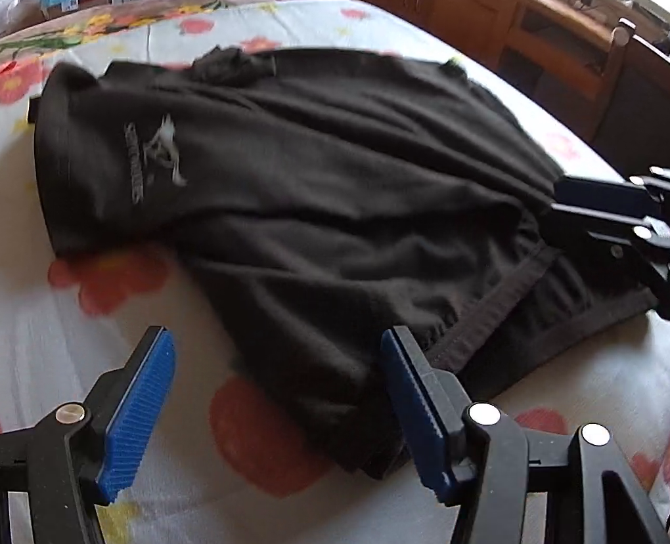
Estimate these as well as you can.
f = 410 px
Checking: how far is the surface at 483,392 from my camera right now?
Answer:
14.6 centimetres.
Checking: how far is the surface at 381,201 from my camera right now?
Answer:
17.7 centimetres.
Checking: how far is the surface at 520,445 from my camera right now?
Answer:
7.0 centimetres.
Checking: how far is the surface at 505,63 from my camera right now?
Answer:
108.9 centimetres.
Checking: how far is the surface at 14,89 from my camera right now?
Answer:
20.5 centimetres.
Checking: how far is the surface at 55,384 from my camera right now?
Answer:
11.5 centimetres.
